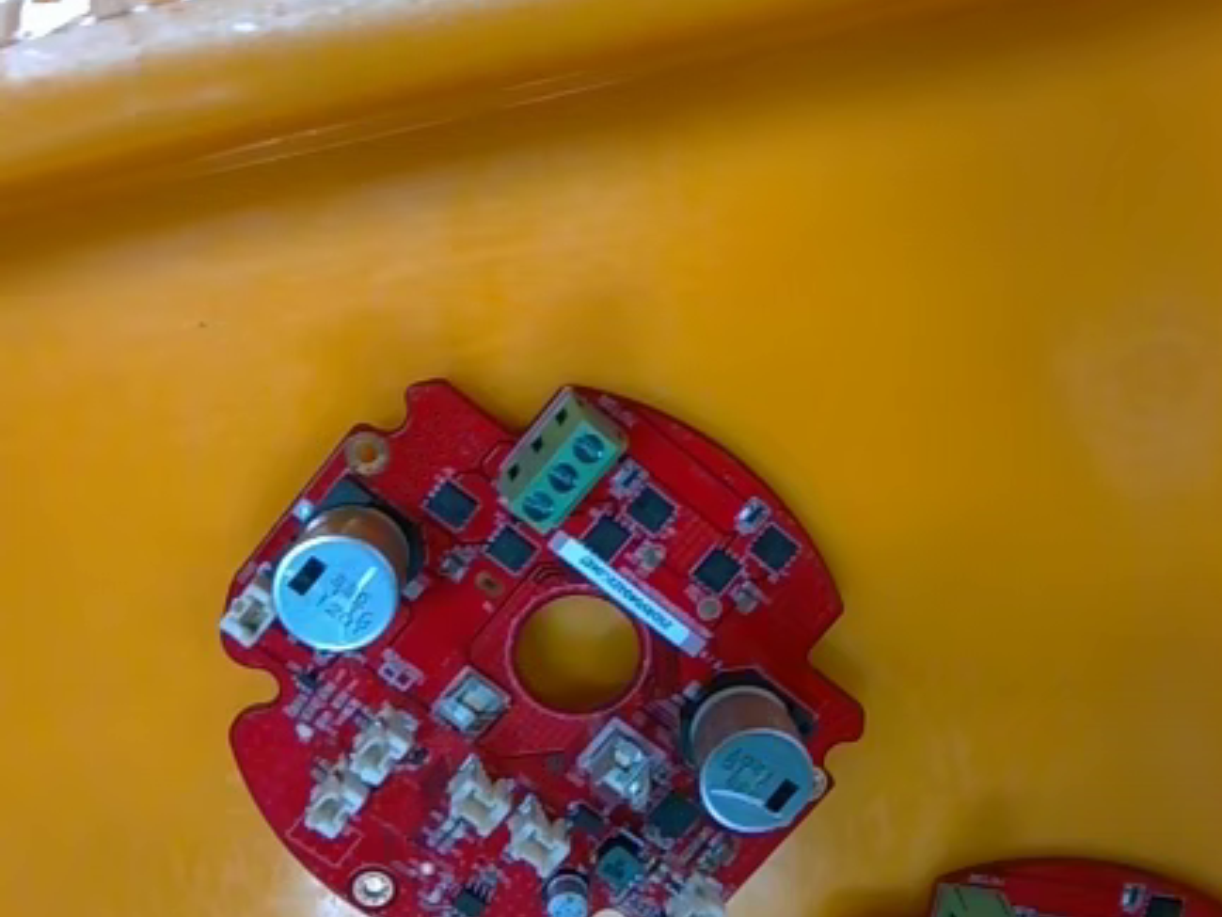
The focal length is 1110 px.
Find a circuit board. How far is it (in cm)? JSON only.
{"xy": [402, 737], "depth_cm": 15.9}
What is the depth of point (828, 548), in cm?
16.6
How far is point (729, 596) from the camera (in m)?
0.17
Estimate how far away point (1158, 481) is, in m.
0.16
